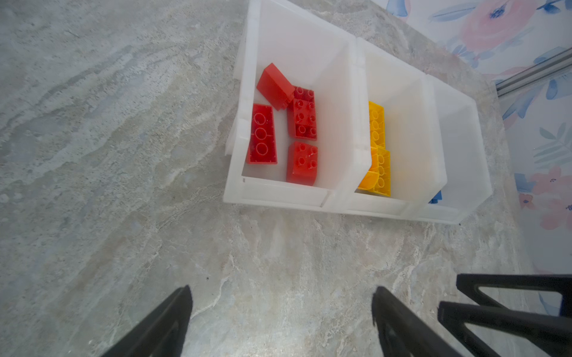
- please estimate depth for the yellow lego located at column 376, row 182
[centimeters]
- 26.9 cm
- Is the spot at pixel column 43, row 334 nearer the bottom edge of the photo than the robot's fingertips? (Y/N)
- Y
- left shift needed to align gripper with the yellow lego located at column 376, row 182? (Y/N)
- N
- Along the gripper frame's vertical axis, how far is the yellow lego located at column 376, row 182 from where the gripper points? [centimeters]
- down by 3.3 cm
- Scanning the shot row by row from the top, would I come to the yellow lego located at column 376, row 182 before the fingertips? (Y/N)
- Y
